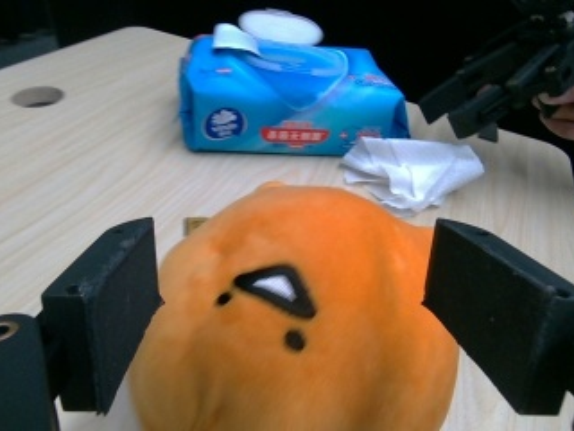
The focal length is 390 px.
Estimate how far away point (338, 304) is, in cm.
11.8
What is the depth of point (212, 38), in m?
0.349
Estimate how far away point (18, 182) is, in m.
0.297
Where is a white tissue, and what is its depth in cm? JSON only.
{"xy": [409, 171], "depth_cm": 31.5}
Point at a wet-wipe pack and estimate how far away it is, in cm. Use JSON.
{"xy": [278, 97], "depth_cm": 32.0}
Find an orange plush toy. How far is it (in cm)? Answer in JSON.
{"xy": [296, 342], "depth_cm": 11.0}
